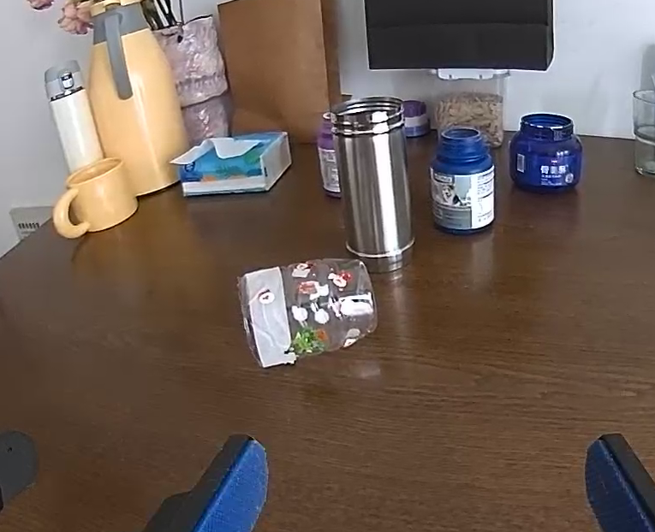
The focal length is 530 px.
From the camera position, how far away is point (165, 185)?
0.79m

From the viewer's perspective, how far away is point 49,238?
28.89 inches

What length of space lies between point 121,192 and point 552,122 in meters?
0.58

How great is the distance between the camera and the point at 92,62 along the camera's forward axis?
2.290 feet

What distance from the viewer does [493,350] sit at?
0.37 metres

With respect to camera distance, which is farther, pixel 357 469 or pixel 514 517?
pixel 357 469

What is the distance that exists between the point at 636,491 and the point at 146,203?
0.77 meters

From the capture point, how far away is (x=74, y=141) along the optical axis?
2.360ft

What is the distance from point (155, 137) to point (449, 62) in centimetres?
43.8

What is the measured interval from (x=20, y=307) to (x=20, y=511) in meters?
0.32

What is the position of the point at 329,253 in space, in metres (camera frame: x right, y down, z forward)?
(0.002, -0.012, 0.533)

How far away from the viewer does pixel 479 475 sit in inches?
10.95

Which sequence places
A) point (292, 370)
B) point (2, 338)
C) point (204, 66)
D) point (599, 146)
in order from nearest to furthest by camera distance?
point (292, 370) → point (2, 338) → point (599, 146) → point (204, 66)

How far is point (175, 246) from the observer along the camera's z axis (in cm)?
61.3

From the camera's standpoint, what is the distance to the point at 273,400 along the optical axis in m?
0.37

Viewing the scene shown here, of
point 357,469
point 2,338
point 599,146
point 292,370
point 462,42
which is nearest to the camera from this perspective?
point 357,469

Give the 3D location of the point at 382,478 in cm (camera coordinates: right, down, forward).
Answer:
(2.9, 12.5, 29.2)

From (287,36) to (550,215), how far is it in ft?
1.68

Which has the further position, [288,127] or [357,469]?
[288,127]

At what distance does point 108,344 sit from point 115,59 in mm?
404

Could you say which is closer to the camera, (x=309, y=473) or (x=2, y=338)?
(x=309, y=473)

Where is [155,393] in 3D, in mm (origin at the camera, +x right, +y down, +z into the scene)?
(-138, 97, 393)

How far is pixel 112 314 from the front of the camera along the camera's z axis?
506 millimetres
